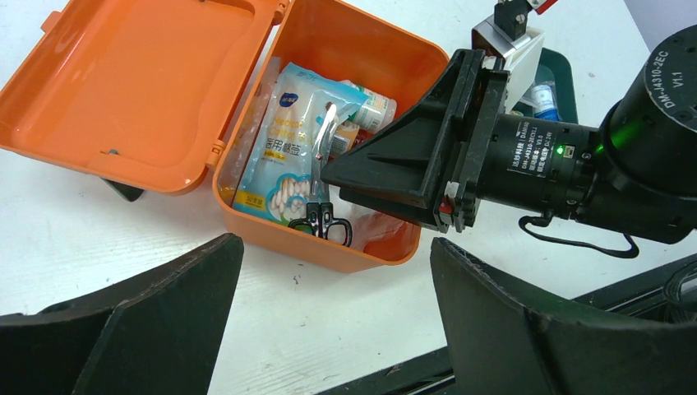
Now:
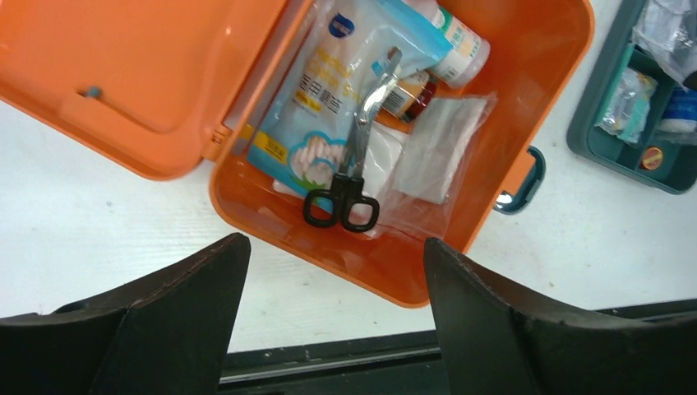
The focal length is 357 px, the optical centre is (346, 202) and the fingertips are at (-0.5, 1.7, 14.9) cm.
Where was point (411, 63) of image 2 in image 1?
[344, 112]
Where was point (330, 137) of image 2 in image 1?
[298, 175]
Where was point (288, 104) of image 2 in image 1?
[259, 162]
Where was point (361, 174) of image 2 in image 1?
[328, 200]
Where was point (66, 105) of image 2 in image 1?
[93, 161]
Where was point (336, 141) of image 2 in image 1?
[303, 176]
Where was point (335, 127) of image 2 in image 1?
[300, 165]
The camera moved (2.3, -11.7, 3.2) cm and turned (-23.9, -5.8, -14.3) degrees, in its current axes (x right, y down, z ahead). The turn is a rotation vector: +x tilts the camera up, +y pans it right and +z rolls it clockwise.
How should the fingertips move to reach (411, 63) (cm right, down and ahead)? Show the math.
Same point in image 1: (344, 112)
Lens distortion: small
Corrected for the turn = (344, 112) rotated by (23.9, 5.8, 14.3) degrees = (434, -69)
Disparity in y = -69 − 63 = -132 px
Pixels from centre = -69 − 202 = -271 px
Depth = (focal length × move down − pixels from centre × move ahead) / disparity = (357 × (-11.7) − (-271) × 3.2) / (-132) = (-4176.9 − (-867.2)) / (-132) = -3309.7 / (-132) = 25.1 cm
Right of the camera = (x − centre x) × depth / focal length = (411 − 346) × 25.1 / 357 = 4.6 cm
Down from the camera = (y − centre y) × depth / focal length = (63 − 202) × 25.1 / 357 = -9.8 cm
Offset = (right, down, depth) − fingertips = (4.6, -9.8, 25.1) − (-0.5, 1.7, 14.9) = (5.1, -11.5, 10.2) cm
Between the fingers? no
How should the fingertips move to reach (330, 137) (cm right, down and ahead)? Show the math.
Same point in image 1: (298, 175)
Lens distortion: small
Corrected for the turn = (298, 175) rotated by (23.9, 5.8, 14.3) degrees = (360, 4)
Disparity in y = 4 − 137 = -133 px
Pixels from centre = 4 − 202 = -198 px
Depth = (focal length × move down − pixels from centre × move ahead) / disparity = (357 × (-11.7) − (-198) × 3.2) / (-133) = (-4176.9 − (-633.6)) / (-133) = -3543.3 / (-133) = 26.6 cm
Right of the camera = (x − centre x) × depth / focal length = (330 − 346) × 26.6 / 357 = -1.2 cm
Down from the camera = (y − centre y) × depth / focal length = (137 − 202) × 26.6 / 357 = -4.8 cm
Offset = (right, down, depth) − fingertips = (-1.2, -4.8, 26.6) − (-0.5, 1.7, 14.9) = (-0.7, -6.5, 11.7) cm
Between the fingers? no
